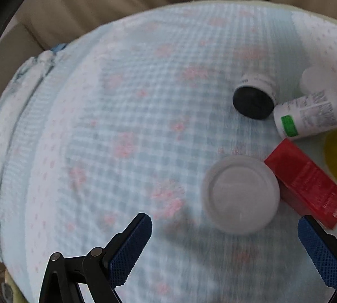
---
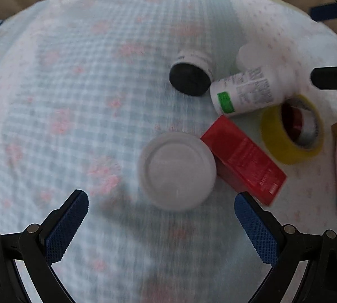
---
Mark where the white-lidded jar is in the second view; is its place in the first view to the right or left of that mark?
Right
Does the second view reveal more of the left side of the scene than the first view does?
No
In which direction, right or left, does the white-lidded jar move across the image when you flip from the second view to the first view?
Right
